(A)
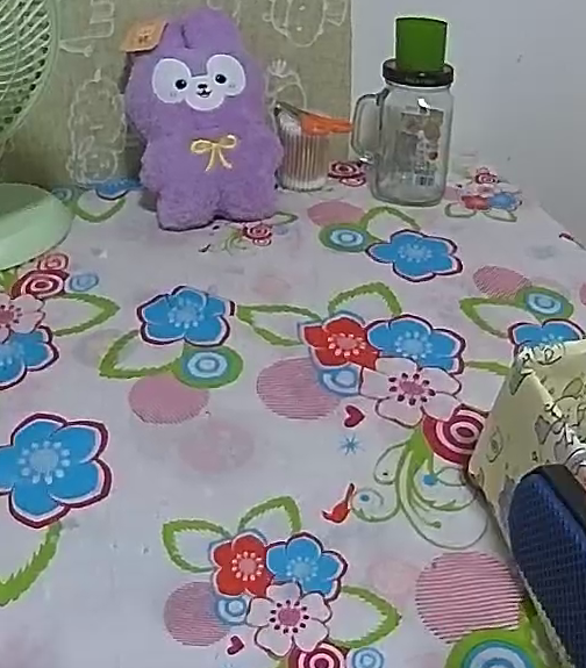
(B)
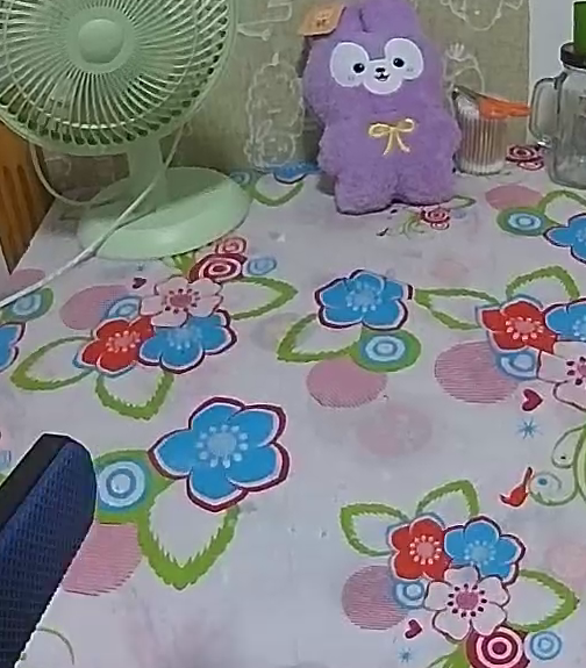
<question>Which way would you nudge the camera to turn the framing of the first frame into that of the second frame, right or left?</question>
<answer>left</answer>
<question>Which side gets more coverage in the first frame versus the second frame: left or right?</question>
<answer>right</answer>
